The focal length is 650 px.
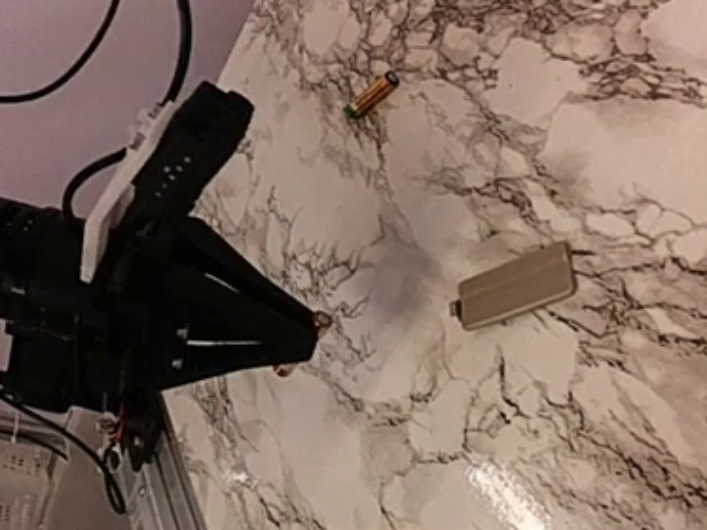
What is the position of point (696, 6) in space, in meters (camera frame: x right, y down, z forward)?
(0.140, -0.105, 0.227)

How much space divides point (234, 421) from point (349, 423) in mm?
138

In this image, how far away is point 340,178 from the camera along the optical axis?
1.372ft

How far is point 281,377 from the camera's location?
16.27 inches

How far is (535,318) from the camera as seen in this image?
0.26 metres

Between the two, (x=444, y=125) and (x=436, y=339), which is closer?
(x=436, y=339)

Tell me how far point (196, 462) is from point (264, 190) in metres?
0.22

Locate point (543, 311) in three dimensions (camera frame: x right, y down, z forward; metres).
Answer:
(0.078, 0.019, 0.261)

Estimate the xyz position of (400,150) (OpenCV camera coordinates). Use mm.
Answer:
(27, -66, 371)

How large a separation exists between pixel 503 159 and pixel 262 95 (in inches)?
12.61

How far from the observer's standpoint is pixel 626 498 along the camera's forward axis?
0.678ft

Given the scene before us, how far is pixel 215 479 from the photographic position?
454 millimetres

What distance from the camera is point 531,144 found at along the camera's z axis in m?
0.29

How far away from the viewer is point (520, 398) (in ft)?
0.85

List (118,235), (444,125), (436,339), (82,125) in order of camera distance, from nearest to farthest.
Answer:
(118,235), (436,339), (444,125), (82,125)

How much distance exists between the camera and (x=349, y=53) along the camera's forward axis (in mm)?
451

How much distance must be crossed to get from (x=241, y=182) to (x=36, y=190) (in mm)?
312

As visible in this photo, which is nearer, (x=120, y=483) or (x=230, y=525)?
(x=230, y=525)

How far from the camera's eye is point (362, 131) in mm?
411

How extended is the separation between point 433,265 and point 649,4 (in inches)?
6.38

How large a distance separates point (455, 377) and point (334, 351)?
100mm

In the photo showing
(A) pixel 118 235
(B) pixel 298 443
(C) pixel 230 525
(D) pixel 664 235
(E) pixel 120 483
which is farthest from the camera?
(E) pixel 120 483

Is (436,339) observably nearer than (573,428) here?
No
